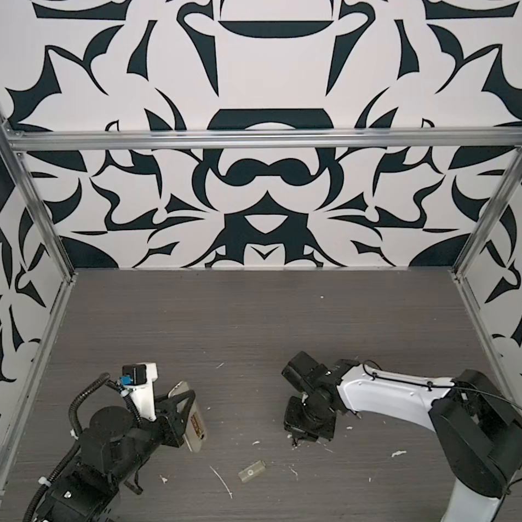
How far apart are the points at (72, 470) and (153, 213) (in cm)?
72.7
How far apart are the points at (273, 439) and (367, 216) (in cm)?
65.4
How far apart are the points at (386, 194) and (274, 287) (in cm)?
39.6
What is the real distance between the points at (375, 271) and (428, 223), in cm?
19.9
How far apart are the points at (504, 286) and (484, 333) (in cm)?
14.2
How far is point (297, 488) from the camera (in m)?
0.851
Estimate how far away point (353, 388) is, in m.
0.641
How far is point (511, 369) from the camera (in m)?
1.058
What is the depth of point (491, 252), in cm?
114.6
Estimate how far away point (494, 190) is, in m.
1.074
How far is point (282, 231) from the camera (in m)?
1.178
